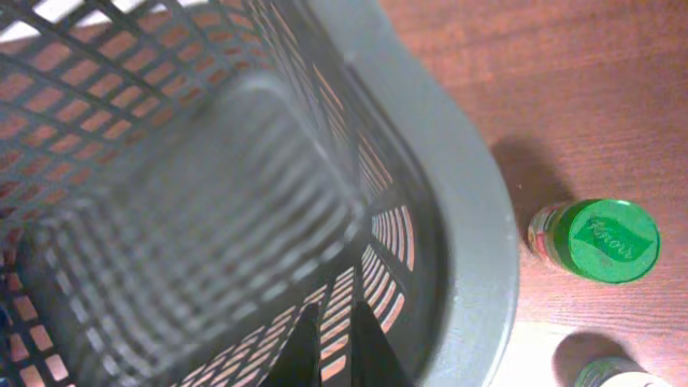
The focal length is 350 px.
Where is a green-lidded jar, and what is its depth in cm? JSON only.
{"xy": [593, 237], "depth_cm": 26.8}
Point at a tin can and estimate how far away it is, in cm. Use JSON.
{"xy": [610, 371], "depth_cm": 31.5}
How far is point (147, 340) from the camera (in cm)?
36.9
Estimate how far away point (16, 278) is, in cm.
36.9
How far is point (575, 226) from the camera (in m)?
0.27
